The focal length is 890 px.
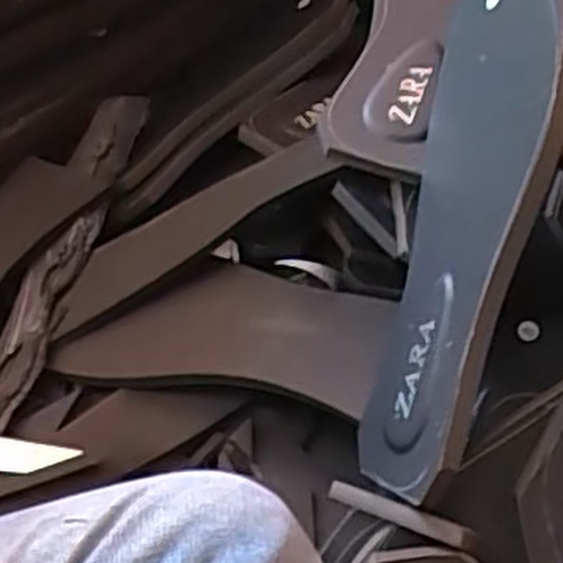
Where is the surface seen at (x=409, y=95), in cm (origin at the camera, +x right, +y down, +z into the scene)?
(6.8, -9.9, 47.6)

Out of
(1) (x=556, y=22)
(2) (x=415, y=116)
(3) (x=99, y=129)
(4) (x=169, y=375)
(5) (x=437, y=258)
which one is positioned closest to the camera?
(1) (x=556, y=22)

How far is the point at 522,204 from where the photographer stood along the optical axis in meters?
0.367

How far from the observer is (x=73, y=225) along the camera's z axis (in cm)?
58.4

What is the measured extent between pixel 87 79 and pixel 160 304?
0.188 meters

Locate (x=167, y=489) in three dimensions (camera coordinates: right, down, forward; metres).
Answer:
(-0.050, 0.091, 0.392)

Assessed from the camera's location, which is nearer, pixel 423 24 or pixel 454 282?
pixel 454 282

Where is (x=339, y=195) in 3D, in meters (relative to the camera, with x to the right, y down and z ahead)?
(0.034, -0.051, 0.530)

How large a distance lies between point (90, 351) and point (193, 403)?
0.235 ft

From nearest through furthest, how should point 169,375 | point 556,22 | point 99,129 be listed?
point 556,22
point 169,375
point 99,129

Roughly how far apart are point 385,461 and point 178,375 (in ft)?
0.506

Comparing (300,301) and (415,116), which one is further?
(300,301)

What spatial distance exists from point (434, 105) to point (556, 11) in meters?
0.097

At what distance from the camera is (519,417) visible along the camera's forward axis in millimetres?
404

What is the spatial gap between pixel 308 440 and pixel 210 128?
22.7 centimetres

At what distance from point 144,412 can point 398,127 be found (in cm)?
22.1

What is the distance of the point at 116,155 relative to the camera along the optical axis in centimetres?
61.4

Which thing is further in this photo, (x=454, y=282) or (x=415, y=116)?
(x=415, y=116)

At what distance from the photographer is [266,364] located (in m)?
0.514

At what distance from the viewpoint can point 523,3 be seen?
15.53 inches

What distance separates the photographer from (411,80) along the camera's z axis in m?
0.481

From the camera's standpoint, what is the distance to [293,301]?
0.532 m

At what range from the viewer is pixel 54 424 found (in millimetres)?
538
